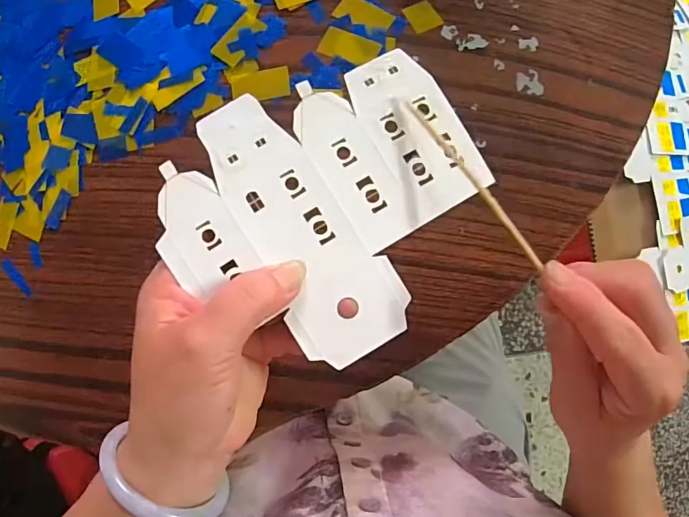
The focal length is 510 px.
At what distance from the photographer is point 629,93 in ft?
0.966

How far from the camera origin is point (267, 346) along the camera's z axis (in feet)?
0.873

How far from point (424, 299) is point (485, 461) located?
0.605 ft

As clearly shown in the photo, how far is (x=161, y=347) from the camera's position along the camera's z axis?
0.670ft

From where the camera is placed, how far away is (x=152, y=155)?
0.306m

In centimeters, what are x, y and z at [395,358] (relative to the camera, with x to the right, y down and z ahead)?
(3.0, 5.8, 29.3)

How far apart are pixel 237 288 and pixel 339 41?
0.183 meters

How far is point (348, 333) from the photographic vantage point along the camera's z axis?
23.5 centimetres

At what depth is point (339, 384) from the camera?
293 millimetres

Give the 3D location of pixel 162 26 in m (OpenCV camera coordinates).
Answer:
(-0.122, -0.164, 0.310)

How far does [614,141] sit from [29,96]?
0.405 meters

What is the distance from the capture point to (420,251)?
0.977 feet

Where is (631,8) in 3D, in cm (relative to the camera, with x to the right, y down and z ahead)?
(20.5, -19.0, 29.6)

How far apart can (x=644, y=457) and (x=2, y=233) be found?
0.461 metres

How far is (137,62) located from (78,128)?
6.0 cm

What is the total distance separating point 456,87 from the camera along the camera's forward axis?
11.77 inches

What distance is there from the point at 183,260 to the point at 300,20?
181mm

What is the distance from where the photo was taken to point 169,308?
0.219 metres
